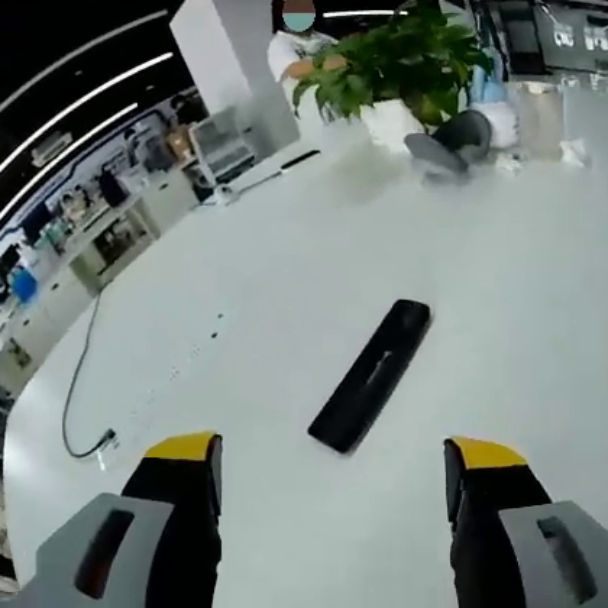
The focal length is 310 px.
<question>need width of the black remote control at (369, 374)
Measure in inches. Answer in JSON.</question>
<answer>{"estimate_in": 1.6}</answer>
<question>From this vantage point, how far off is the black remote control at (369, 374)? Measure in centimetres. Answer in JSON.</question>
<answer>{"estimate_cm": 24.3}</answer>
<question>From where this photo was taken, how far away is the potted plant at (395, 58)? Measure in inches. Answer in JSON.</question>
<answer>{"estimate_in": 15.9}</answer>
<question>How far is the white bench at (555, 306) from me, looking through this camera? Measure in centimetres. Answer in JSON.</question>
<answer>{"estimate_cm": 23.1}</answer>
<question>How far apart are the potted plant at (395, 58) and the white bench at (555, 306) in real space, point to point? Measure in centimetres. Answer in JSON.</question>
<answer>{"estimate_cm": 44.9}</answer>
